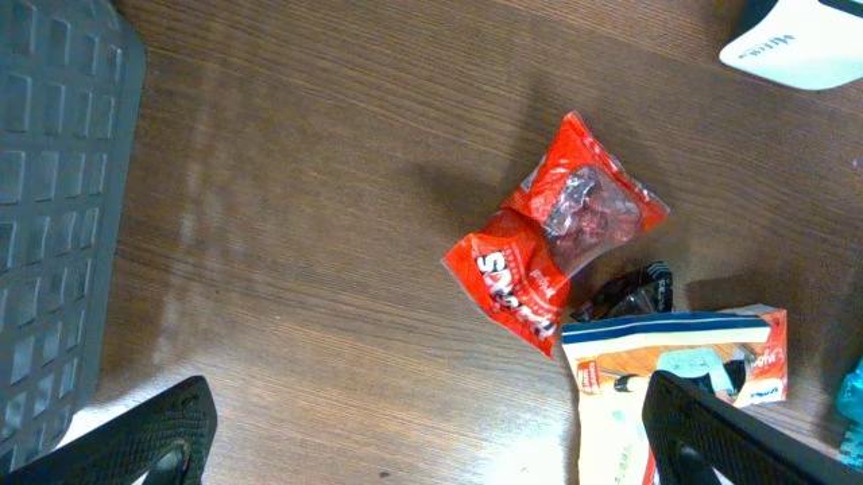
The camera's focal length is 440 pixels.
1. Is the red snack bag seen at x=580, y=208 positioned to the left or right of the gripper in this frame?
Hmm, right.
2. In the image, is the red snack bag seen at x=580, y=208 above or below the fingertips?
The red snack bag seen at x=580, y=208 appears above the fingertips in the image.
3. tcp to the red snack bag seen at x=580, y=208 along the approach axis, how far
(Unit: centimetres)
It's 21.7cm.
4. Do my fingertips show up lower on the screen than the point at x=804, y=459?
No.
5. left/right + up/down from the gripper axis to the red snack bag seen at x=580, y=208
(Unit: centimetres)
Move the gripper 10.4cm right and 4.1cm down.
